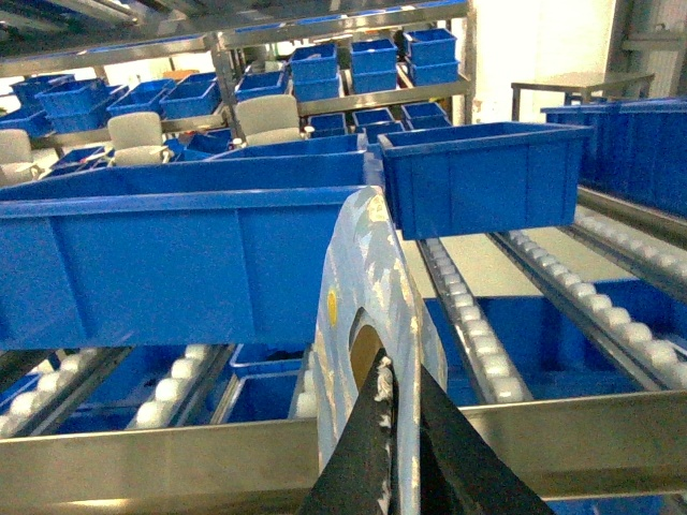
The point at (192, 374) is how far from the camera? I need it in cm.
About 48.5 cm
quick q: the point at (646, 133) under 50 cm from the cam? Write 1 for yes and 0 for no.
0
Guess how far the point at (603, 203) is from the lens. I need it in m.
About 0.958 m
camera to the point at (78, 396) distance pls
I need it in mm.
About 505 mm
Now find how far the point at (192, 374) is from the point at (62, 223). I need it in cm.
About 21.0 cm
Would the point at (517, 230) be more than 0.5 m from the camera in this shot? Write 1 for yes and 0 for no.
1
